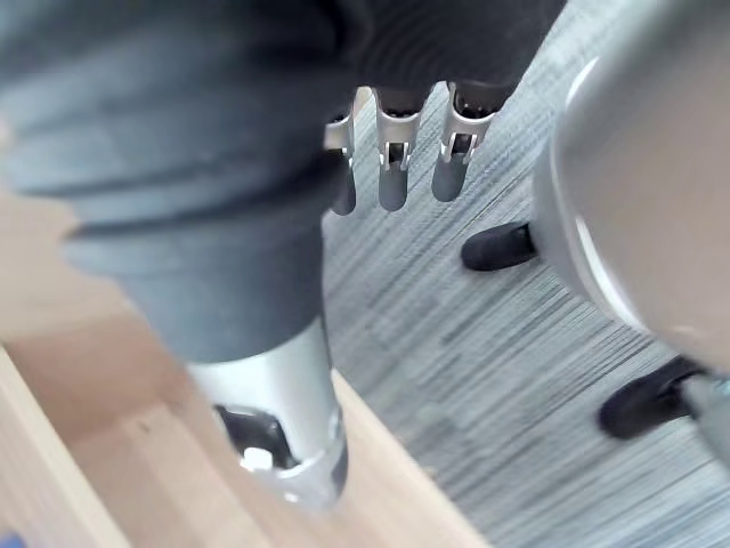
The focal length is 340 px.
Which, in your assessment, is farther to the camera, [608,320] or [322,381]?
[608,320]

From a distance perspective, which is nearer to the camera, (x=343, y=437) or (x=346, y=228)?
(x=343, y=437)

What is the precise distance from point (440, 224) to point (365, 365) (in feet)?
1.01

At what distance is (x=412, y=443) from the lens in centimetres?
66.5

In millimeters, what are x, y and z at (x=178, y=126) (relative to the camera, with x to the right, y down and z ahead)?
(-17, -16, 35)

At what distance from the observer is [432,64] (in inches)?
2.43

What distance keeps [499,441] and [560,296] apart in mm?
270

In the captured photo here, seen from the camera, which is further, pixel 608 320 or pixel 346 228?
pixel 346 228

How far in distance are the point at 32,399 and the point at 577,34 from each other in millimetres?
823

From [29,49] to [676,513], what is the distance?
0.79 m

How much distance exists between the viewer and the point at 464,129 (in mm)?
132

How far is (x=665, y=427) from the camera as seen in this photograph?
1.658 feet

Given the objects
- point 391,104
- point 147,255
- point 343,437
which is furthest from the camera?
point 391,104

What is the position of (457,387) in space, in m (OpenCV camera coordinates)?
(0.187, 0.180, 0.621)

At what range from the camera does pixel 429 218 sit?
614 millimetres

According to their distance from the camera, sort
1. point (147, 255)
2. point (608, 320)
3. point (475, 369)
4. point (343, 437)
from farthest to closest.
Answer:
point (475, 369)
point (608, 320)
point (343, 437)
point (147, 255)

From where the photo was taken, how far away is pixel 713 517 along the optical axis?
488 millimetres

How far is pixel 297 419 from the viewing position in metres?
0.06

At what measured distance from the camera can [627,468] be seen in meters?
0.53

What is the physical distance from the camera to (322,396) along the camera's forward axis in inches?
2.45

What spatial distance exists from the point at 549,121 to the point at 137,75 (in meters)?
0.64

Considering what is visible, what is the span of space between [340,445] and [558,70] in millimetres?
654

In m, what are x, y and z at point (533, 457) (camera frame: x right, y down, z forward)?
(0.303, 0.286, 0.582)
